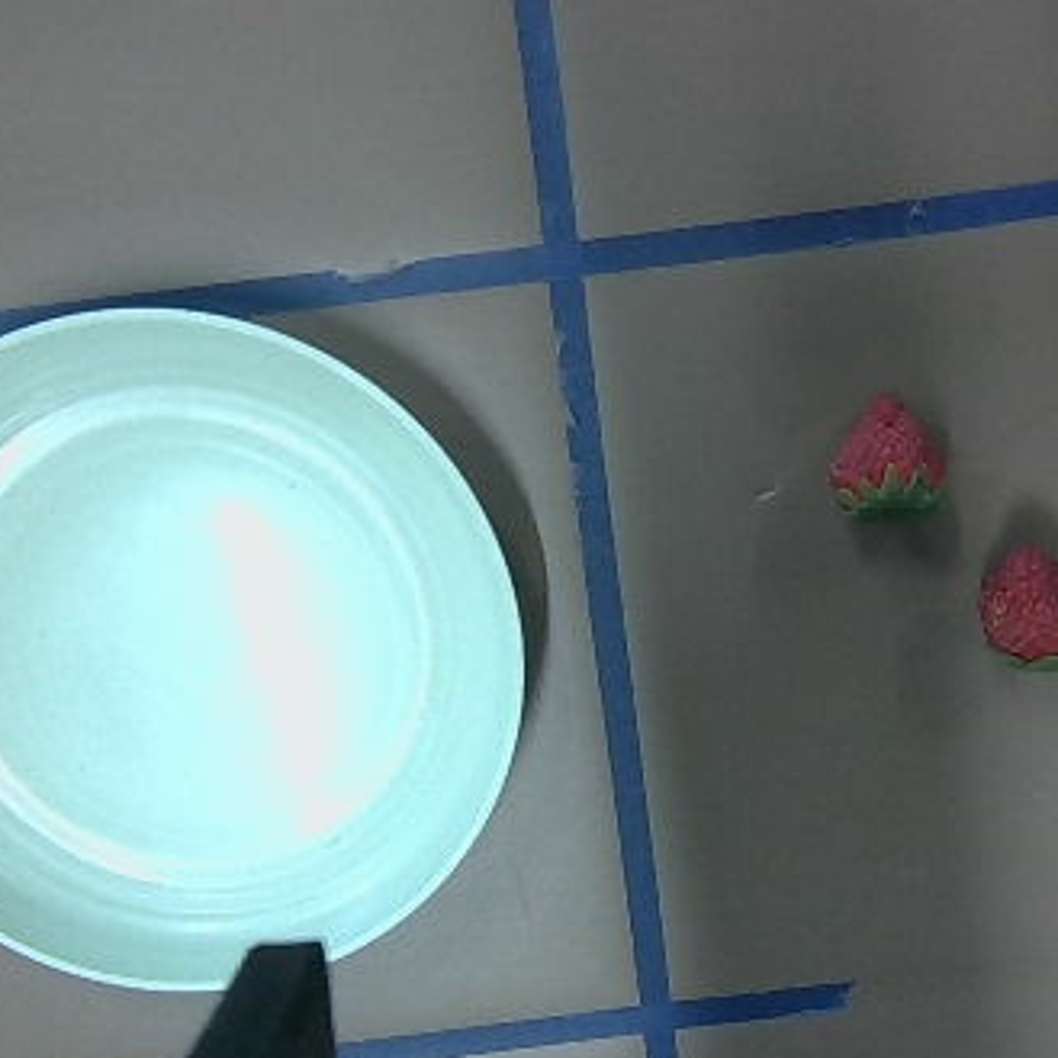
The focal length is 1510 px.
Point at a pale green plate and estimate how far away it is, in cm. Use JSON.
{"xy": [172, 647], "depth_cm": 43.8}
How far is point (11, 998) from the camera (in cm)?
47.0
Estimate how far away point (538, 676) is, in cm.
45.1
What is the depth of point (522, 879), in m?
0.467
